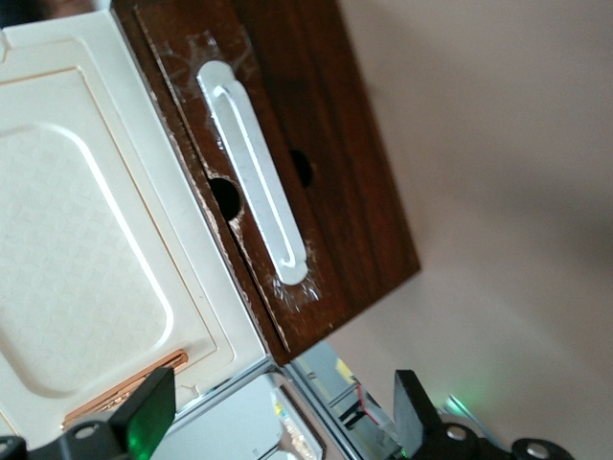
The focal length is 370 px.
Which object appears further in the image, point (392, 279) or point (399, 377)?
point (392, 279)

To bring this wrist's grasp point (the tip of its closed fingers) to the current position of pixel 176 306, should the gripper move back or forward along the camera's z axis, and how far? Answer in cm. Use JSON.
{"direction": "forward", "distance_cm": 17.3}

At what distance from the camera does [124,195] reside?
308 millimetres

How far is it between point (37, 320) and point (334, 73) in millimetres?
347

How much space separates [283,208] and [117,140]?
0.149m

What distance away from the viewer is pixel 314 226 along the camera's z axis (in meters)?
0.382

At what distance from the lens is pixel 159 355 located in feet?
1.092

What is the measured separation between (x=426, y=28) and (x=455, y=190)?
0.148m

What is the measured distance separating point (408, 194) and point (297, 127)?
15.0 cm

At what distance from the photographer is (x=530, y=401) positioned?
41.6 cm

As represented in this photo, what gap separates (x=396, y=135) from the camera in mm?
398

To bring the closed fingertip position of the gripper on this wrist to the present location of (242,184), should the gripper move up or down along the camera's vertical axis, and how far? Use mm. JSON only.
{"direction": "up", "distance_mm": 98}

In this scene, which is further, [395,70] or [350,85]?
[350,85]

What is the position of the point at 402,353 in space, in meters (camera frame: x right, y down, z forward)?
(0.154, 0.194, 0.611)

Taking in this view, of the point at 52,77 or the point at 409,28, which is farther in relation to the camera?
the point at 409,28

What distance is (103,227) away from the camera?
0.998 ft

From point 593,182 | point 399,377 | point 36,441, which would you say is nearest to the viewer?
point 399,377

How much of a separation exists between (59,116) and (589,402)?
525mm

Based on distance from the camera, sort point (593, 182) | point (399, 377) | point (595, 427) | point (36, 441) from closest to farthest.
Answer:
point (399, 377) → point (593, 182) → point (36, 441) → point (595, 427)

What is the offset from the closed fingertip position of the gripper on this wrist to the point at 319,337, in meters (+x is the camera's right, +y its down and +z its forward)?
(0.023, 0.056, 0.230)

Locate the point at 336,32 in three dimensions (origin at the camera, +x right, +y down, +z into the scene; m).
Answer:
(0.028, -0.209, 0.380)

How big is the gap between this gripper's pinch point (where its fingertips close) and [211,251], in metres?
0.202

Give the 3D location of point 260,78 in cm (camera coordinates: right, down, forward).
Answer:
(-4.5, -14.4, 33.8)

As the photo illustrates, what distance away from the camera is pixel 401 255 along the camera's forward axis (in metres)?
0.446

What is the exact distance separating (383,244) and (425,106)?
0.157 m

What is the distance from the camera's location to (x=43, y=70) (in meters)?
0.275

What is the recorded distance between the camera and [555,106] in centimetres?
25.9
